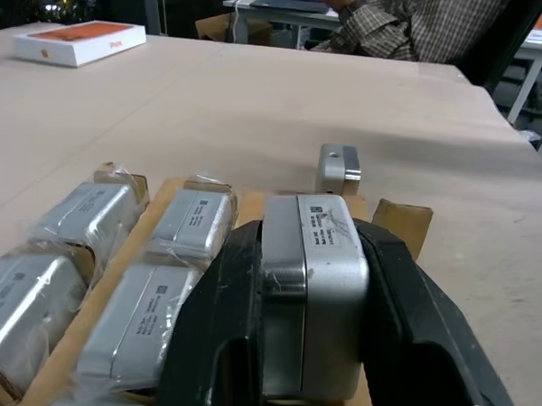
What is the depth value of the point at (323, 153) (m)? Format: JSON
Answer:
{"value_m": 0.219}
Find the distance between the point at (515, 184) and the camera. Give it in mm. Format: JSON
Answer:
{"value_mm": 276}
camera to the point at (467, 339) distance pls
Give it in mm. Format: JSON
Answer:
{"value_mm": 57}
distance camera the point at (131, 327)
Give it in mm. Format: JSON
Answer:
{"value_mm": 98}
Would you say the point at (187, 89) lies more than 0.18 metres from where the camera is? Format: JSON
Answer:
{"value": true}
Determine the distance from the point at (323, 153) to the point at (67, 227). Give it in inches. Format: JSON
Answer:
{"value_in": 5.7}
